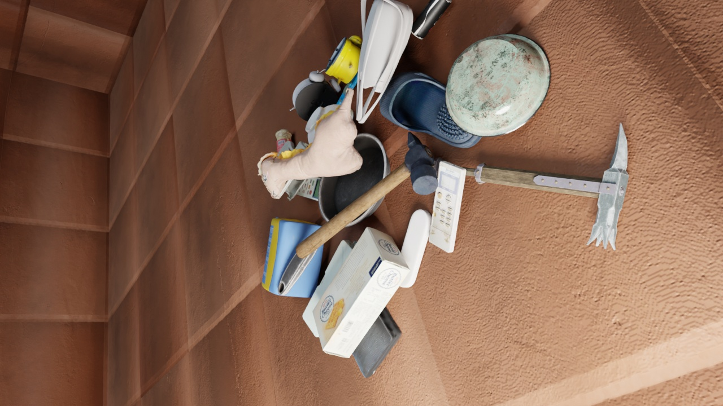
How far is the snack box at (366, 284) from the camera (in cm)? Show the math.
Edge pixels: (394, 242), (322, 349)
Actual span ≈ 22.6 cm
Span in the image = √((394 − 322)² + (349 − 242)²) = 129 px
Focal length ≈ 520 px
Depth = focal length × actual span / span in the image = 520 × 22.6 / 129 = 91.1 cm
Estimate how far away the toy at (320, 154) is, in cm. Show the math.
Edge pixels: (351, 90), (272, 197)
Actual span ≈ 26.2 cm
Span in the image = √((351 − 272)² + (197 − 90)²) = 133 px
Depth = focal length × actual span / span in the image = 520 × 26.2 / 133 = 102.4 cm
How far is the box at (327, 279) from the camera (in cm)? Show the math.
Edge pixels: (345, 240), (310, 330)
Actual span ≈ 18.8 cm
Span in the image = √((345 − 310)² + (330 − 240)²) = 97 px
Depth = focal length × actual span / span in the image = 520 × 18.8 / 97 = 100.8 cm
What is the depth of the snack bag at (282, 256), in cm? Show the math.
Edge pixels: (299, 220), (288, 296)
Actual span ≈ 16.9 cm
Span in the image = √((299 − 288)² + (296 − 220)²) = 77 px
Depth = focal length × actual span / span in the image = 520 × 16.9 / 77 = 114.1 cm
